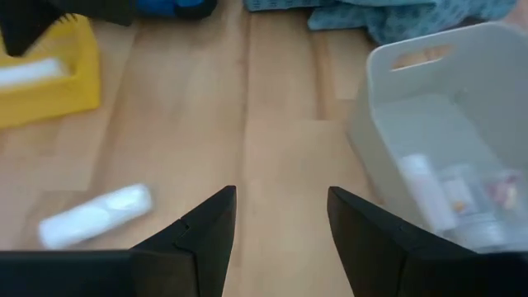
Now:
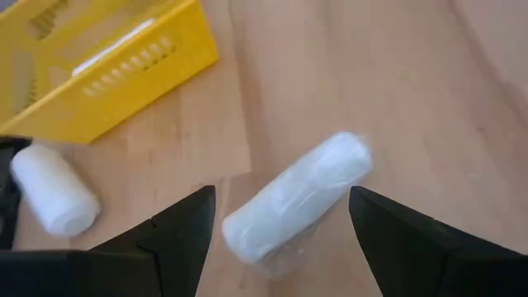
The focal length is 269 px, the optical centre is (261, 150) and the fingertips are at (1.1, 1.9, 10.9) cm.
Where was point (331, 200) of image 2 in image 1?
[115, 223]
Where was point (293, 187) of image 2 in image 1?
[92, 209]
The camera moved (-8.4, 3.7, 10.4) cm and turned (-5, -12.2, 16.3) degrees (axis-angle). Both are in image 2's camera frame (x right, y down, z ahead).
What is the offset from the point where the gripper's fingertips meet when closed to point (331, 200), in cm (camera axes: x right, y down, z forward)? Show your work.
Match in image 1: (115, 223)
Lens distortion: small
Without the rotation = (115, 223) rotated by (5, 12.2, -16.3) degrees = (204, 220)
Shift in x = 204 − 331 = -127 px
Pixels from centre = 204 − 261 = -57 px
Depth = (focal length × move right − pixels from centre × move ahead) / shift = (269 × (-8.4) − (-57) × 10.4) / (-127) = (-2259.6 − (-592.8)) / (-127) = -1666.8 / (-127) = 13.1 cm
Right of the camera = (x − centre x) × depth / focal length = (331 − 261) × 13.1 / 269 = 3.4 cm
Down from the camera = (y − centre y) × depth / focal length = (200 − 150) × 13.1 / 269 = 2.4 cm
From the fingertips = (right, down, depth) − fingertips = (3.4, 2.4, 13.1) − (1.1, 1.9, 10.9) = (2.3, 0.5, 2.2) cm
Between the fingers? no
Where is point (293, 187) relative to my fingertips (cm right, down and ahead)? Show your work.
Match in image 1: (92, 209)
Lens distortion: small
Without the rotation = (92, 209) rotated by (5, 12.2, -16.3) degrees = (182, 213)
Shift in x = 182 − 293 = -111 px
Pixels from centre = 182 − 261 = -79 px
Depth = (focal length × move right − pixels from centre × move ahead) / shift = (269 × (-8.4) − (-79) × 10.4) / (-111) = (-2259.6 − (-821.6)) / (-111) = -1438 / (-111) = 13.0 cm
Right of the camera = (x − centre x) × depth / focal length = (293 − 261) × 13.0 / 269 = 1.5 cm
Down from the camera = (y − centre y) × depth / focal length = (187 − 150) × 13.0 / 269 = 1.8 cm
From the fingertips = (right, down, depth) − fingertips = (1.5, 1.8, 13.0) − (1.1, 1.9, 10.9) = (0.4, -0.1, 2.1) cm
Between the fingers? no
